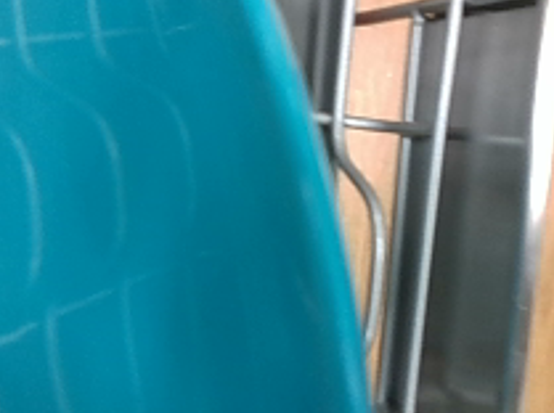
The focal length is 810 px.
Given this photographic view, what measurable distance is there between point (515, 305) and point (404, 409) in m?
0.054

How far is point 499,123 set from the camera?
0.709 ft

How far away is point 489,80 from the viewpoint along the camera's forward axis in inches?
8.72

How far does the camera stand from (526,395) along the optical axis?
365 mm

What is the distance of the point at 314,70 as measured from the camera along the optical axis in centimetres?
27.1

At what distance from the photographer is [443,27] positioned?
0.241 metres

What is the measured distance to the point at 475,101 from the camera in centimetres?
22.6

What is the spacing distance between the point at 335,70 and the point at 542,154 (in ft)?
0.315

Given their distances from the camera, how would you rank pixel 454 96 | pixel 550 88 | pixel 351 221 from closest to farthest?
pixel 550 88 → pixel 454 96 → pixel 351 221

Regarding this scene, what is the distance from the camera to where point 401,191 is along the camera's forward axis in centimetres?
25.1

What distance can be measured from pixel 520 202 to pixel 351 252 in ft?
0.327

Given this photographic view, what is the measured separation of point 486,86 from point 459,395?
0.086m

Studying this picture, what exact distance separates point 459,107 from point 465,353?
0.228 ft

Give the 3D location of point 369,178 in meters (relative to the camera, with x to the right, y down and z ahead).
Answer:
(0.036, -0.011, 0.313)

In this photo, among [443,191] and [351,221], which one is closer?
[443,191]

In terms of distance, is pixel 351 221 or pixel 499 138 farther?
pixel 351 221

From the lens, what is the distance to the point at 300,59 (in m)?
0.268

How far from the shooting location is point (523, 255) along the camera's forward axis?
199 millimetres

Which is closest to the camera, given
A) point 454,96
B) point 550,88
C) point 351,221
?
point 550,88

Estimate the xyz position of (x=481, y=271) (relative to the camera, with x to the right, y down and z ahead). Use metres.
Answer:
(0.055, 0.018, 0.219)

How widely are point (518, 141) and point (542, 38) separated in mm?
27

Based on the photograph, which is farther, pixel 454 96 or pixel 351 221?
pixel 351 221

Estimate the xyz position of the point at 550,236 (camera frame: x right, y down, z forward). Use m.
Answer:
(0.122, 0.014, 0.362)
